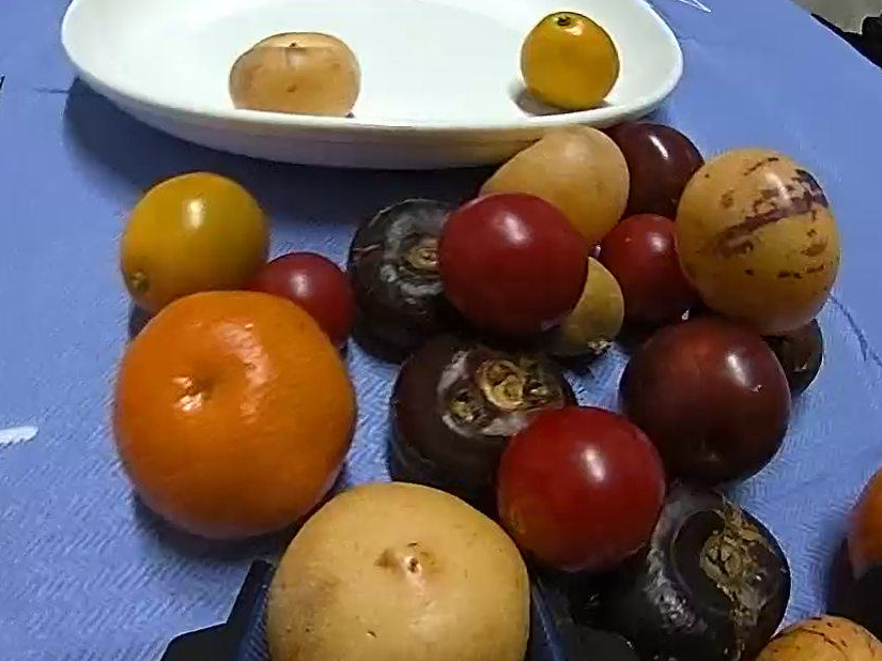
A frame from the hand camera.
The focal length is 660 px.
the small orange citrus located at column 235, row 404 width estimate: 0.04 m
